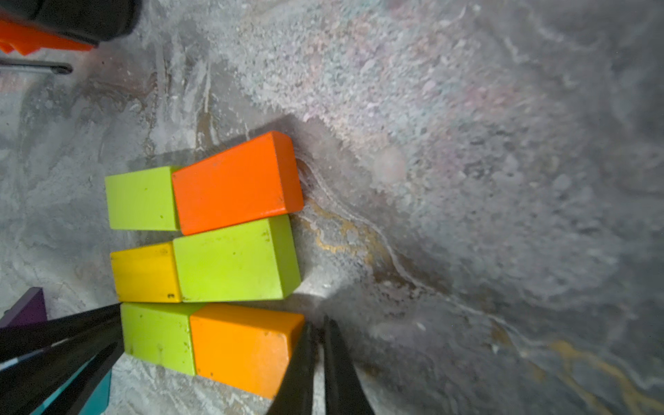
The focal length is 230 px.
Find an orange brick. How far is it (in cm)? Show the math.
Pixel: (240, 186)
Endpoints: (228, 150), (244, 222)
Size in pixels = √((244 - 228)² + (222 - 150)²) = 74 px
True size ≈ 2.7 cm
Depth = focal length × true size / size in pixels = 230 × 2.7 / 74 = 8.4 cm
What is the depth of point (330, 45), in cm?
8.8
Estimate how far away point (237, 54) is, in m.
0.11
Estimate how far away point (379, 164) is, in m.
0.08
